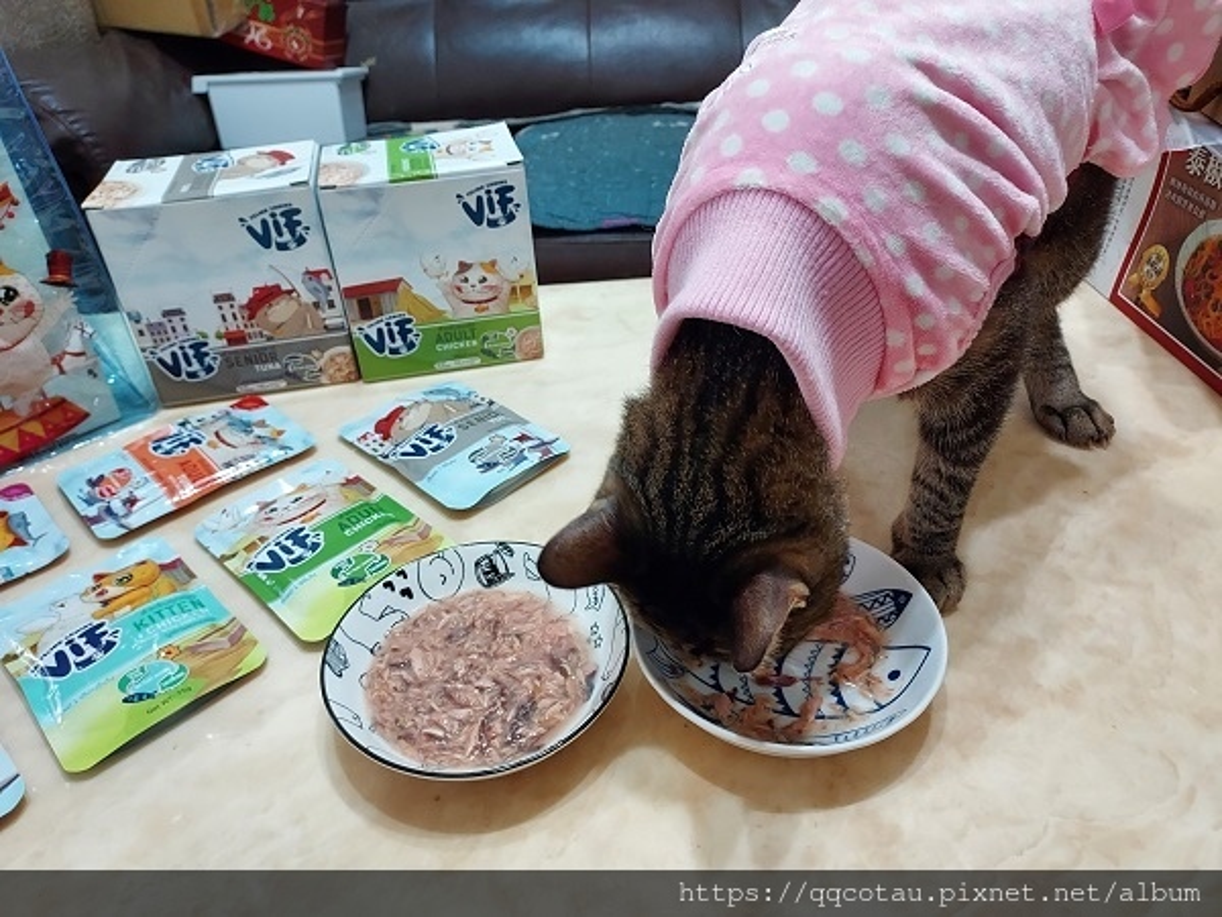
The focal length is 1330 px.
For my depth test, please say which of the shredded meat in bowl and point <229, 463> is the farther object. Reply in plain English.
Point <229, 463>, I'd say.

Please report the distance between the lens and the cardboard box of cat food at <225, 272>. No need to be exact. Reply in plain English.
Depth: 802 millimeters.

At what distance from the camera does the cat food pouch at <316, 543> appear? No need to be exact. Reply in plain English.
719 millimeters or so.

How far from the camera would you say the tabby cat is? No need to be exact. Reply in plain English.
Its depth is about 559 millimeters.

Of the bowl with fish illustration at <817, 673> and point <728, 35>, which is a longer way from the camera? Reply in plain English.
It would be point <728, 35>.

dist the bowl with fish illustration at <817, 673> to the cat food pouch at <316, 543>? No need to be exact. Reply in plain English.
I'd say 277 millimeters.

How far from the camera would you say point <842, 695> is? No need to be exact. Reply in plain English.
627 millimeters, roughly.

